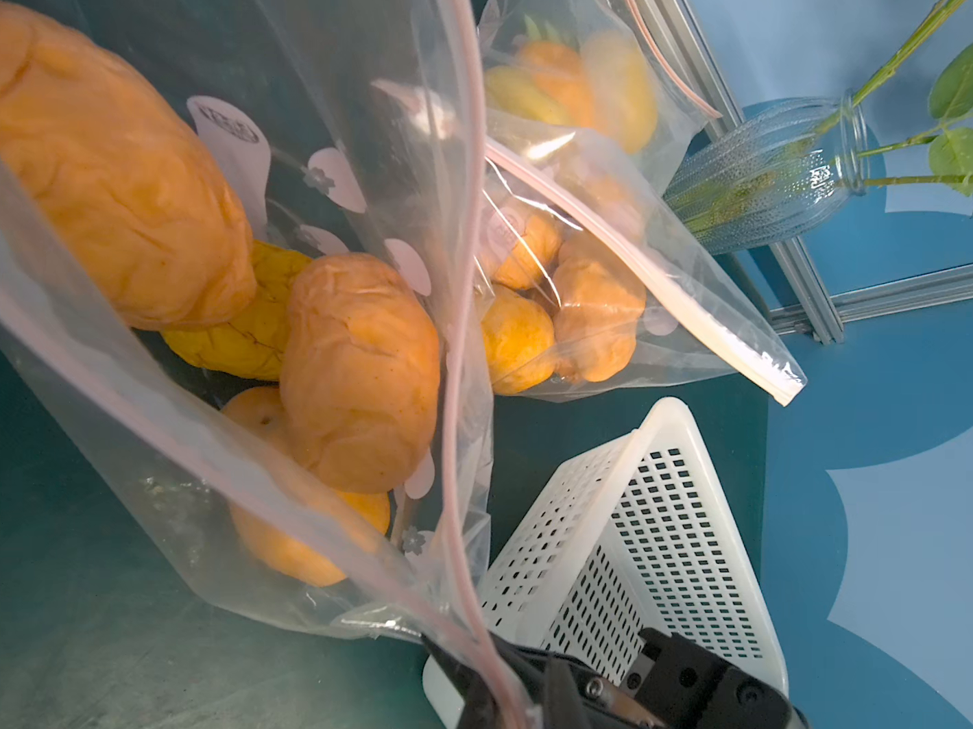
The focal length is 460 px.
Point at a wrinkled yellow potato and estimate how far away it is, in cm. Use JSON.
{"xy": [109, 162], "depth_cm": 12.4}
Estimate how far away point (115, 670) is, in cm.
18.3
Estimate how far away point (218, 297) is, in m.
0.15
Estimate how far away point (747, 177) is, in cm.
37.7
